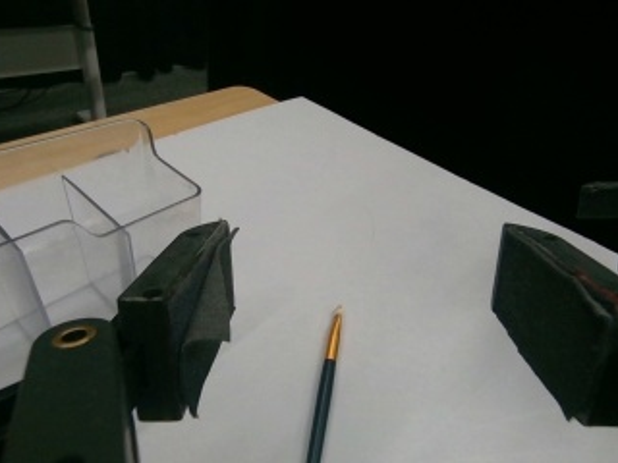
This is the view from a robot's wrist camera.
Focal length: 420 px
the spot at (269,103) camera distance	559 millimeters
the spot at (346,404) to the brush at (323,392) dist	15 millimeters
